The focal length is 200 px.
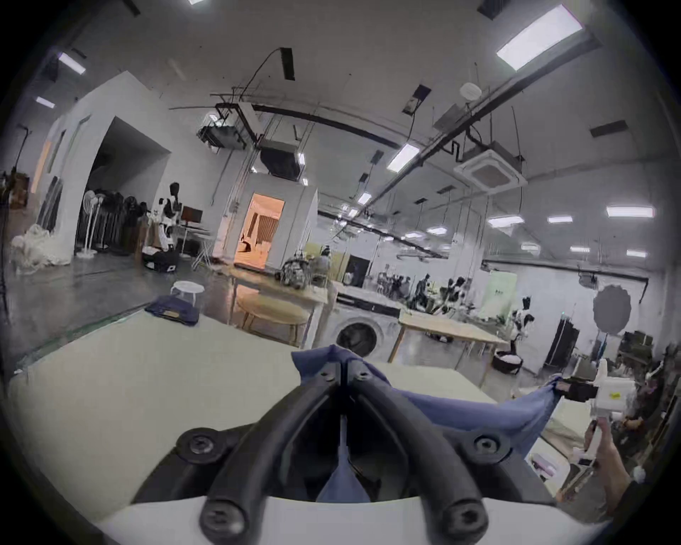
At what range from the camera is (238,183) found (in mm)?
5382

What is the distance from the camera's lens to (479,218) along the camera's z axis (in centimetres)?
623.1

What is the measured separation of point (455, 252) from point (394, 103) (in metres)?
5.306

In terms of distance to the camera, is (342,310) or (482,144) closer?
(342,310)

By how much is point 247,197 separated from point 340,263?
4415 millimetres

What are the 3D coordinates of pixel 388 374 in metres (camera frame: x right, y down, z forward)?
(0.267, 0.569, 1.025)

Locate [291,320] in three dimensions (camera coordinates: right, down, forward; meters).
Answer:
(-0.452, 0.433, 1.764)

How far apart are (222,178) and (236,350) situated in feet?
20.355

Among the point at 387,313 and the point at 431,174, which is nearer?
the point at 387,313

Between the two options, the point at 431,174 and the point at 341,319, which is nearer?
the point at 341,319

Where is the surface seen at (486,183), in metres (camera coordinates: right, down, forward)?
(2.737, -1.689, 2.931)

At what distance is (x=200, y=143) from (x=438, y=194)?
30.413 ft

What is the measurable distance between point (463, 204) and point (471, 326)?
5963 millimetres

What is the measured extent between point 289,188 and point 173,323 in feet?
20.610

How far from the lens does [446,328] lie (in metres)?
1.938

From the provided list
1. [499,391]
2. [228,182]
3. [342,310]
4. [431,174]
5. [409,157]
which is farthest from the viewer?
[431,174]

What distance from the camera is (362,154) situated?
7021mm

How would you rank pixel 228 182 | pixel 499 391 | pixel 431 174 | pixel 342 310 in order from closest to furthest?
pixel 342 310
pixel 499 391
pixel 228 182
pixel 431 174

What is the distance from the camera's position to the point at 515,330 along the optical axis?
2915 millimetres

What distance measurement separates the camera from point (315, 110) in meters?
4.728

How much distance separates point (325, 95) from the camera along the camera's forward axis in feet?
13.546

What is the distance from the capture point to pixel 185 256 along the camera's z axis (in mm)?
4199

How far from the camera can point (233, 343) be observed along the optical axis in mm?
842
